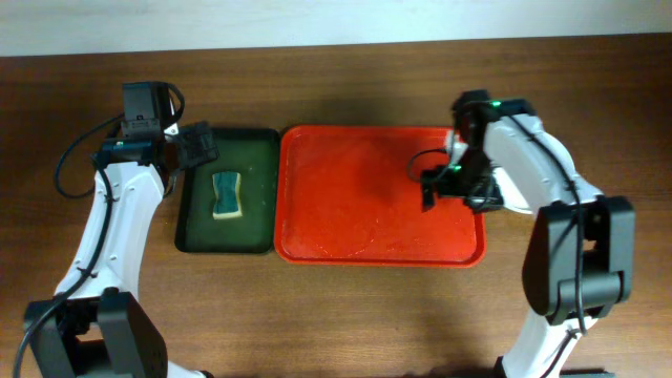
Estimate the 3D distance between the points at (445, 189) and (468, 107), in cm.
13.9
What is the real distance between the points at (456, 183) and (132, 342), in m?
0.547
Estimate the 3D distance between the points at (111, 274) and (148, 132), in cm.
23.8
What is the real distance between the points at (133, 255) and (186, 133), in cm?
30.3
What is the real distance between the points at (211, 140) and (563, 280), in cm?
55.0
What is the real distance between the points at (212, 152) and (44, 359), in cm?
41.7
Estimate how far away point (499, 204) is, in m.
0.818
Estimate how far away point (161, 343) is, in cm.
48.9
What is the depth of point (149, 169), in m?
0.550
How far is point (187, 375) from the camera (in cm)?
63.1
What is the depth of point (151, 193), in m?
0.553
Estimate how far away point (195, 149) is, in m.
0.757
